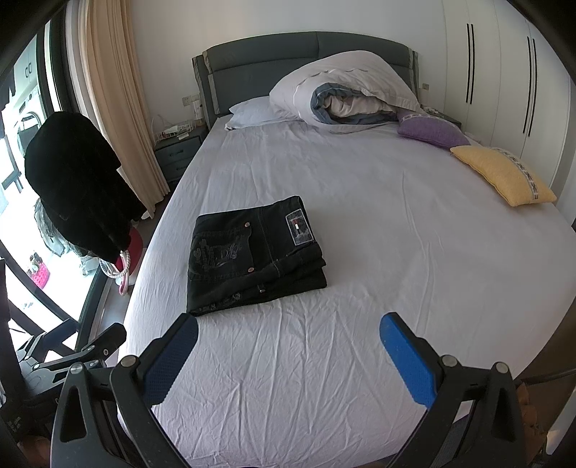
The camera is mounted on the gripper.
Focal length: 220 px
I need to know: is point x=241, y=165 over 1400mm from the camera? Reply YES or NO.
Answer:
NO
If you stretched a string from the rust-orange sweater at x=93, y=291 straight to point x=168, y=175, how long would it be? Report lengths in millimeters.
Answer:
rust-orange sweater not found
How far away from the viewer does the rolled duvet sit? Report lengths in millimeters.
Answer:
858mm
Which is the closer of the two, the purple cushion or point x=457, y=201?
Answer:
point x=457, y=201
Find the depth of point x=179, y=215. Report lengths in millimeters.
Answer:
564mm
